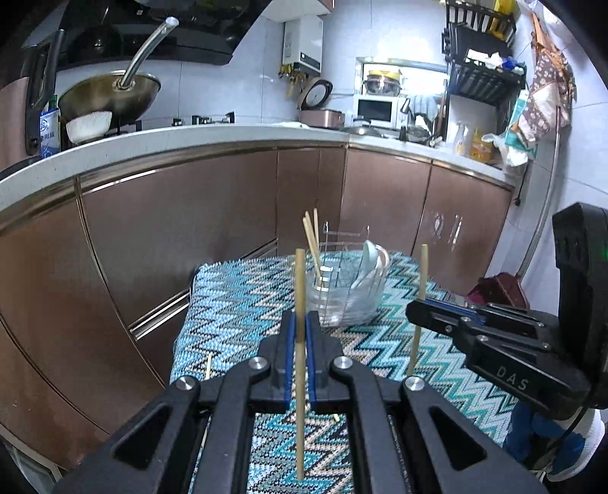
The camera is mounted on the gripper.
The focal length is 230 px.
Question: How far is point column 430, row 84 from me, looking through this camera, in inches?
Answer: It's roughly 45.5in from the lens.

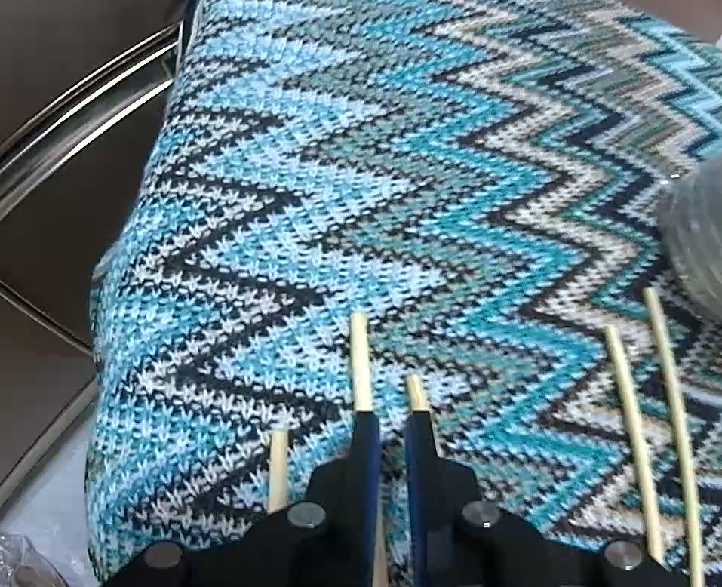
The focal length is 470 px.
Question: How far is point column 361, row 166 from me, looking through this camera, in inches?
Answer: It's roughly 6.9in from the lens.

